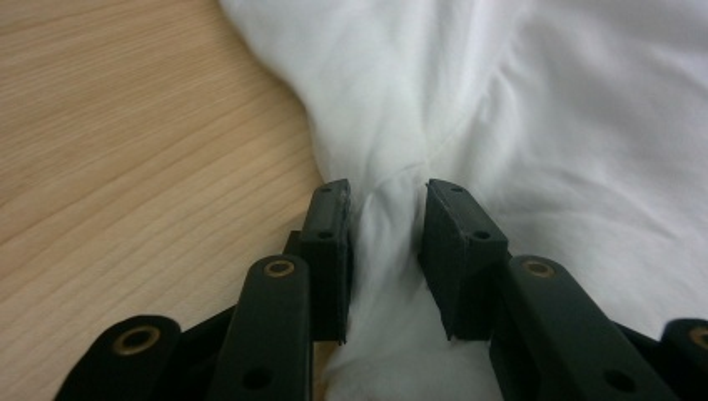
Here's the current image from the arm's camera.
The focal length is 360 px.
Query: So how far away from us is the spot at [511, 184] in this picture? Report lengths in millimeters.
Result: 134
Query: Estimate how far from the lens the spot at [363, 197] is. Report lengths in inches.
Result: 4.4
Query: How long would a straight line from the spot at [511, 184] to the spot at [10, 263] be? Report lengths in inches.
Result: 6.4
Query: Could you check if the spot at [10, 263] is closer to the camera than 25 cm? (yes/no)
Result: yes
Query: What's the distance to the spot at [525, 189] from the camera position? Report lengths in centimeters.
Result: 13.3
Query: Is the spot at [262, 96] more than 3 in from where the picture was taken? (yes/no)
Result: yes
